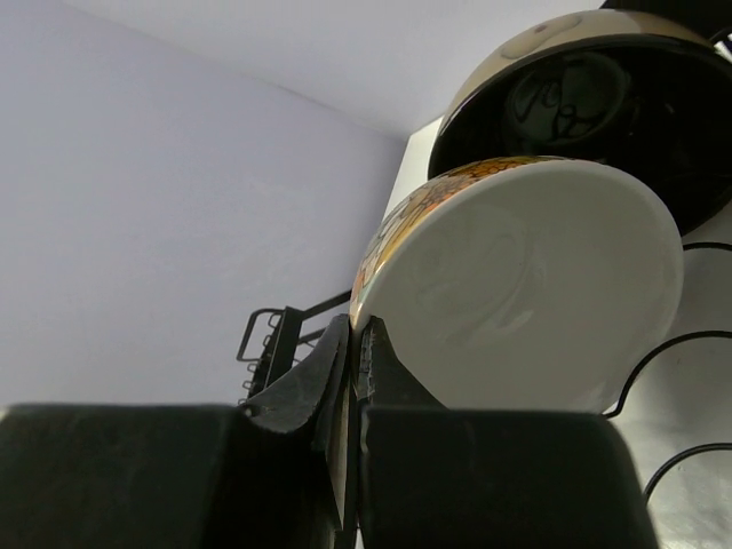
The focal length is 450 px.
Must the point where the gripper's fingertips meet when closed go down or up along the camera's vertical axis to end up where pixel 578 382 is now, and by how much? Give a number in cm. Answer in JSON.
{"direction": "down", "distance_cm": 2.5}

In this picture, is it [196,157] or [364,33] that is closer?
[364,33]

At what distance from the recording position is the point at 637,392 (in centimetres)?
18.1

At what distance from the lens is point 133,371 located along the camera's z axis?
2.305 ft

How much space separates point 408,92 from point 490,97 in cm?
41.5

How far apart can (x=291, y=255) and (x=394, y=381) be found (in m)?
0.666

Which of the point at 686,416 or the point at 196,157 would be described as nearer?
the point at 686,416

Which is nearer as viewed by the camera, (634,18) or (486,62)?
(634,18)

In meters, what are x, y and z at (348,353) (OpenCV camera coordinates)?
(-0.006, 0.020, 0.107)

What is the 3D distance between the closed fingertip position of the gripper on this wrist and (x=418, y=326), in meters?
0.041

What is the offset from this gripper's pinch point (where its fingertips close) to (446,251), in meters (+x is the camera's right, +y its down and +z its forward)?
(0.034, -0.027, 0.029)

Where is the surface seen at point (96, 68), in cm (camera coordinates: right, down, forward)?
(-40.9, -29.9, 65.2)

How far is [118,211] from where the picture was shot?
67.7 centimetres

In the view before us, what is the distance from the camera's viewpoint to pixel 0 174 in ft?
2.096

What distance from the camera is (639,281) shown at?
6.23 inches

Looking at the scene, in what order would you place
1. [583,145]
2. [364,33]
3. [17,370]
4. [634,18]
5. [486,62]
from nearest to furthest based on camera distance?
[634,18] < [486,62] < [583,145] < [364,33] < [17,370]

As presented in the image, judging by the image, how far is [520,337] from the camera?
18.8 cm

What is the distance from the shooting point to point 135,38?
658mm

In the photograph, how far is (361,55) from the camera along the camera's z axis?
494 mm

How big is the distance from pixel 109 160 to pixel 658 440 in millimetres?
748

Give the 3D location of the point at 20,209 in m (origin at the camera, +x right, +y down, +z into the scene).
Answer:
(-0.518, -0.091, 0.648)

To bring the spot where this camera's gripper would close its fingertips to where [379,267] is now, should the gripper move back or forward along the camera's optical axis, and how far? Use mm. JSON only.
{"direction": "back", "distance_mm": 20}

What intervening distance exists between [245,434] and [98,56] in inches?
31.49

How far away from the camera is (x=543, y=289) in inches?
7.29

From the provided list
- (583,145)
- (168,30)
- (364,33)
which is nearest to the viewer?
(583,145)

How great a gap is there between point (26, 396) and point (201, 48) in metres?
0.582

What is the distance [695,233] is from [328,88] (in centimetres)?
55.4
